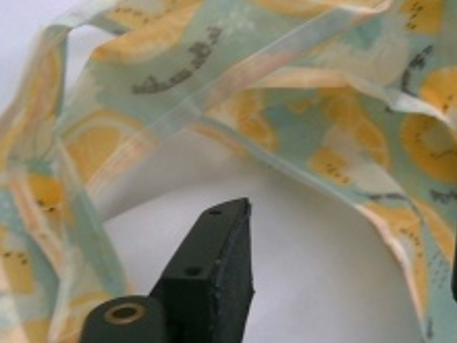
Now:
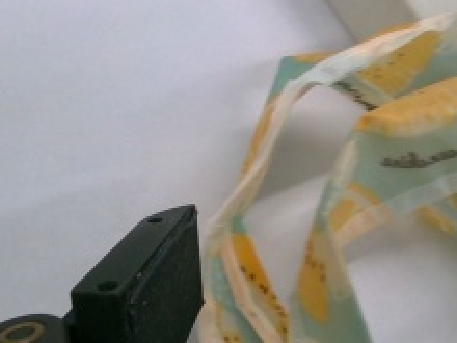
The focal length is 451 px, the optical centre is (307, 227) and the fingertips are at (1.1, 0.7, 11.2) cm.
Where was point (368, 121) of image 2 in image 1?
[103, 52]
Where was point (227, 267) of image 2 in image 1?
[17, 199]
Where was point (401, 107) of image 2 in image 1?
[133, 36]
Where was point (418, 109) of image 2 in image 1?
[147, 36]
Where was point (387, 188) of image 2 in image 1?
[145, 113]
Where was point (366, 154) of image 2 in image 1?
[113, 84]
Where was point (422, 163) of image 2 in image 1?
[163, 86]
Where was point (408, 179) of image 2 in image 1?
[159, 103]
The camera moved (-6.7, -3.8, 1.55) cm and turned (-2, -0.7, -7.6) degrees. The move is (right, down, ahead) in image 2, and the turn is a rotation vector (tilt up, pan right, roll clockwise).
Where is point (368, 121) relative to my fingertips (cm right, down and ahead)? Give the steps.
Same point in image 1: (103, 52)
Lens distortion: small
Corrected for the turn = (103, 52) rotated by (2, 0.7, 7.6) degrees = (133, 9)
Parallax in x = 133 - 368 = -235 px
Pixels from centre = 133 - 307 = -174 px
Depth = (focal length · move right - pixels from centre · move ahead) / parallax = (451 · (-6.7) - (-174) · 1.55) / (-235) = (-3021.7 - (-269.7)) / (-235) = -2752 / (-235) = 11.7 cm
Right of the camera = (x - centre x) · depth / focal length = (368 - 307) · 11.7 / 451 = 1.6 cm
Down from the camera = (y - centre y) · depth / focal length = (121 - 227) · 11.7 / 451 = -2.7 cm
Offset = (right, down, depth) - fingertips = (1.6, -2.7, 11.7) - (1.1, 0.7, 11.2) = (0.5, -3.4, 0.5) cm
Between the fingers? no
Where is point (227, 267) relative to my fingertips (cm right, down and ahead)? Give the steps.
Same point in image 1: (17, 199)
Lens distortion: small
Corrected for the turn = (17, 199) rotated by (2, 0.7, 7.6) degrees = (31, 146)
Parallax in x = 31 - 227 = -196 px
Pixels from centre = 31 - 307 = -276 px
Depth = (focal length · move right - pixels from centre · move ahead) / parallax = (451 · (-6.7) - (-276) · 1.55) / (-196) = (-3021.7 - (-427.8)) / (-196) = -2593.9 / (-196) = 13.2 cm
Right of the camera = (x - centre x) · depth / focal length = (227 - 307) · 13.2 / 451 = -2.3 cm
Down from the camera = (y - centre y) · depth / focal length = (267 - 227) · 13.2 / 451 = 1.2 cm
Offset = (right, down, depth) - fingertips = (-2.3, 1.2, 13.2) - (1.1, 0.7, 11.2) = (-3.4, 0.5, 2.0) cm
Between the fingers? no
